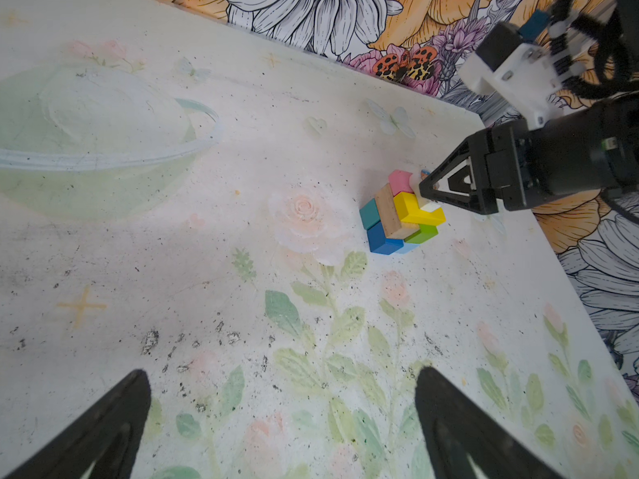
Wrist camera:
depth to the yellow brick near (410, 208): 0.331 metres
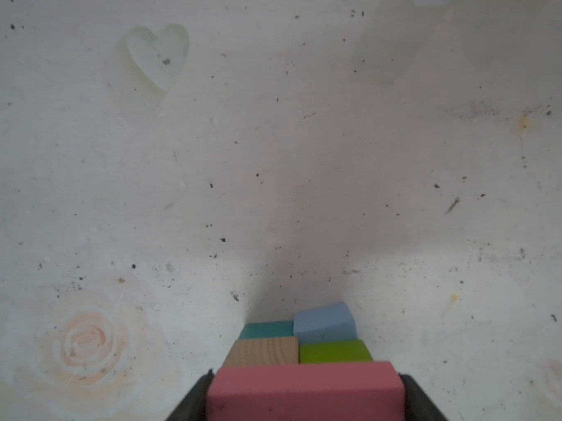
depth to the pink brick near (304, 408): 0.080 metres
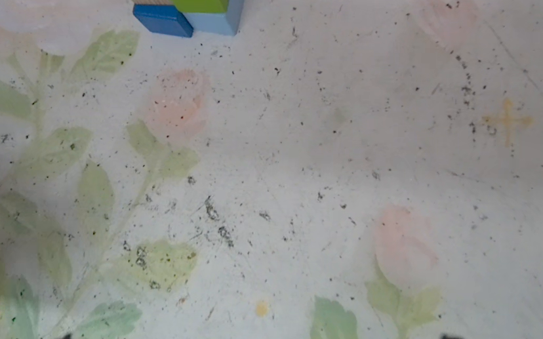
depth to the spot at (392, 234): 0.260 metres
